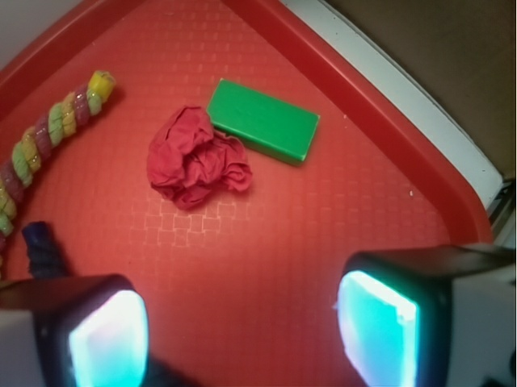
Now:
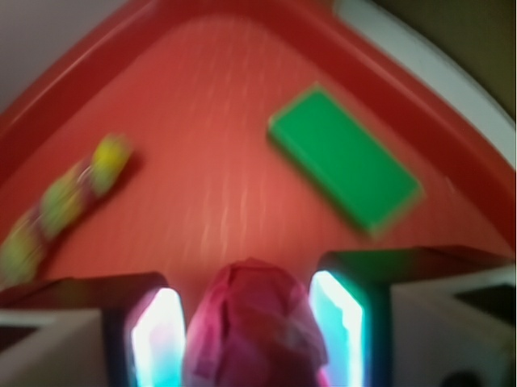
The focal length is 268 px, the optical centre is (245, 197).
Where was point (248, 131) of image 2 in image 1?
[203, 77]
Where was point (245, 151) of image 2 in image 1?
[199, 91]
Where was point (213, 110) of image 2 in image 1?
[177, 60]
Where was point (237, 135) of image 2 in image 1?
[194, 80]
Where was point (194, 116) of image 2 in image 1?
[162, 64]
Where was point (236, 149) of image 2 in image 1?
[193, 90]
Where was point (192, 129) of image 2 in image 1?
[160, 74]
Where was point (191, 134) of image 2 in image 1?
[158, 77]
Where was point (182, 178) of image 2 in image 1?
[151, 110]
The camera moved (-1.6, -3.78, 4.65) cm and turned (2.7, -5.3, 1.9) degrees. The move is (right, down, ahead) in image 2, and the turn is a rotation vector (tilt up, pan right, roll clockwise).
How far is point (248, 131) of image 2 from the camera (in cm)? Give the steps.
Same point in image 1: (203, 77)
Lens distortion: small
With the camera's turn undone = (203, 77) rotated by (-2.7, 5.3, -1.9) degrees = (225, 94)
Parallax in y = 94 - 131 = -37 px
Pixels from centre = 94 - 197 = -103 px
Depth = (focal length · move down - pixels from centre · move ahead) / parallax = (268 · (-3.78) - (-103) · 4.65) / (-37) = (-1013.04 - (-478.95)) / (-37) = -534.09 / (-37) = 14.4 cm
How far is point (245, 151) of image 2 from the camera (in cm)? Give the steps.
Same point in image 1: (199, 91)
Lens distortion: small
With the camera's turn undone = (199, 91) rotated by (-2.7, 5.3, -1.9) degrees = (222, 108)
Parallax in y = 108 - 151 = -43 px
Pixels from centre = 108 - 197 = -89 px
Depth = (focal length · move down - pixels from centre · move ahead) / parallax = (268 · (-3.78) - (-89) · 4.65) / (-43) = (-1013.04 - (-413.85)) / (-43) = -599.19 / (-43) = 13.9 cm
